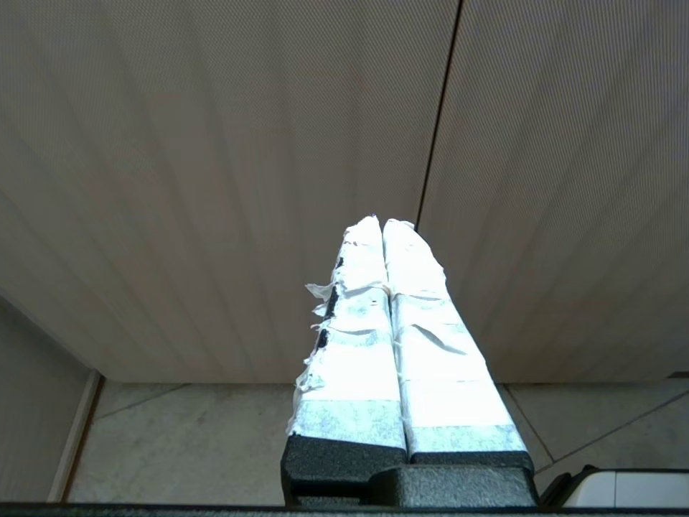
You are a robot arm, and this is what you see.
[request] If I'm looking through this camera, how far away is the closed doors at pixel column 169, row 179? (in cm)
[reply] 34.2 centimeters
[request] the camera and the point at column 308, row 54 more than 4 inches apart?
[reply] Yep
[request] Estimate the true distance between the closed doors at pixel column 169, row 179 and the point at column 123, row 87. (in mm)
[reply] 77 millimeters
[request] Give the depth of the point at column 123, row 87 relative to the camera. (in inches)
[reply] 11.0 inches
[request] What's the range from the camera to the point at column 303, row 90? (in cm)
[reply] 27.9 centimeters
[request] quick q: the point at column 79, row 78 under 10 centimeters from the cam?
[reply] Nope
